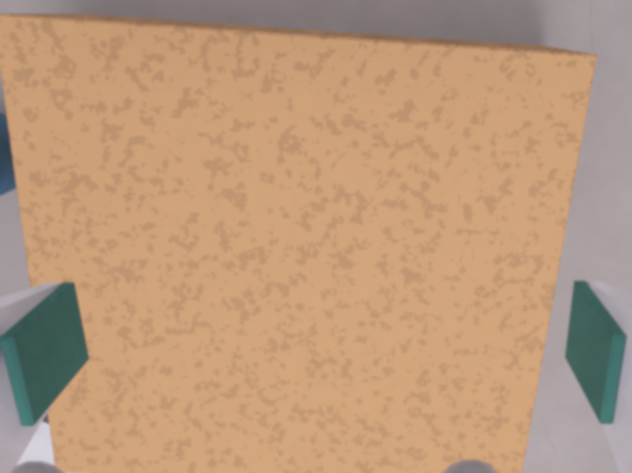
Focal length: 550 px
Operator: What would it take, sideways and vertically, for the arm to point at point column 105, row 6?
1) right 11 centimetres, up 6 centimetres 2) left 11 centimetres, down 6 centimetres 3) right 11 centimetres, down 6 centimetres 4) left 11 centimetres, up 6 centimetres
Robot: 4) left 11 centimetres, up 6 centimetres
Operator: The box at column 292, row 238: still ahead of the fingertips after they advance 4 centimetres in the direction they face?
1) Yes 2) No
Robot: 1) Yes
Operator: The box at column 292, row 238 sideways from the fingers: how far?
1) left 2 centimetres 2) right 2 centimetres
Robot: 1) left 2 centimetres
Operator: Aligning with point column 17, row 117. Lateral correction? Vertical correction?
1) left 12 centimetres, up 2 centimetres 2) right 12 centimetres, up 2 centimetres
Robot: 1) left 12 centimetres, up 2 centimetres
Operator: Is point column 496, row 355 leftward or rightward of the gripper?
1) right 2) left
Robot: 1) right
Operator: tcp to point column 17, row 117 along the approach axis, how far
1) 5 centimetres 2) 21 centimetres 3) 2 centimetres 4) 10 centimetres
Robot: 4) 10 centimetres
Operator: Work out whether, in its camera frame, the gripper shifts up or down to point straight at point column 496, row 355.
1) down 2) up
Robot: 1) down
